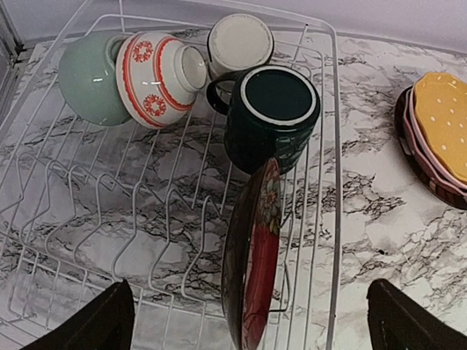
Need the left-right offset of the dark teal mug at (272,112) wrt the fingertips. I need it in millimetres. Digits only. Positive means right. 19
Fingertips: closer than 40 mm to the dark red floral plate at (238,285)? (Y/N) N.
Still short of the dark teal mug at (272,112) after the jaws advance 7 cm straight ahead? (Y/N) Y.
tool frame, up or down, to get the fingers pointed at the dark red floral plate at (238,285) down
